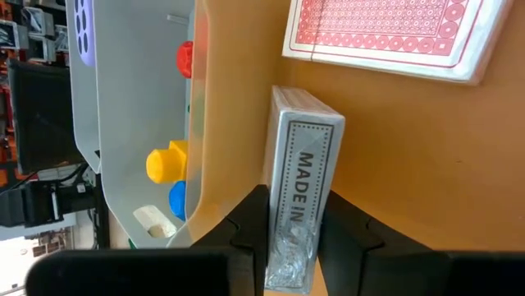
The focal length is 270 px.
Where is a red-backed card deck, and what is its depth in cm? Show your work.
Location: (385, 33)
Edges: (284, 41), (495, 41)
Size in pixels = 495 - 284 = 211 px
Actual size ≈ 9.0 cm
Distance from the camera = focal length * actual size / size in pixels = 270 * 9.0 / 211 = 11.5 cm
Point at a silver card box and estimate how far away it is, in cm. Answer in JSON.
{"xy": [299, 189], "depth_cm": 8.2}
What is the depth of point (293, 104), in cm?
8.5
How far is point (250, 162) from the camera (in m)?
0.17
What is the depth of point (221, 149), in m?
0.15
